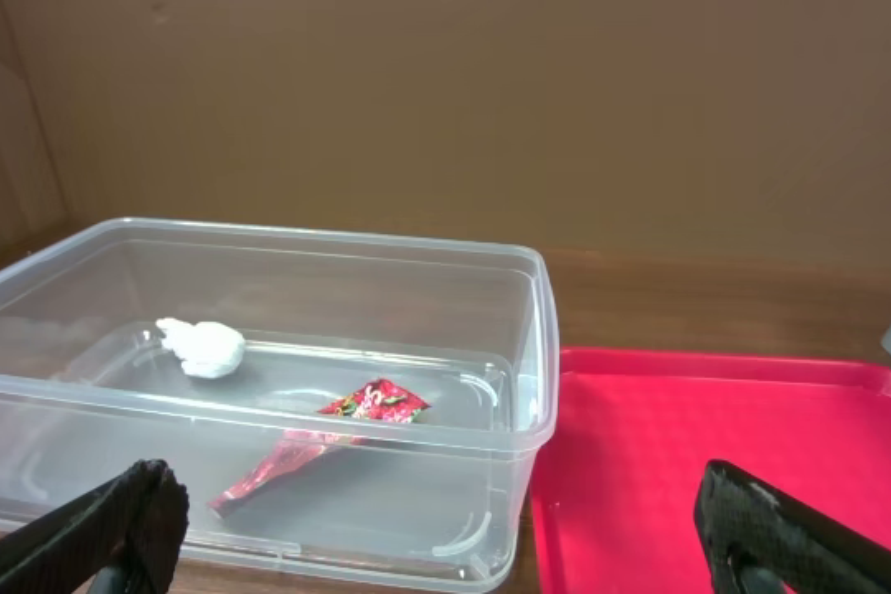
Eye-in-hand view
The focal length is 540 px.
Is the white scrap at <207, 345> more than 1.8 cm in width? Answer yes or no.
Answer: yes
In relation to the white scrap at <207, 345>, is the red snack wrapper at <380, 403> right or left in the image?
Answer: right
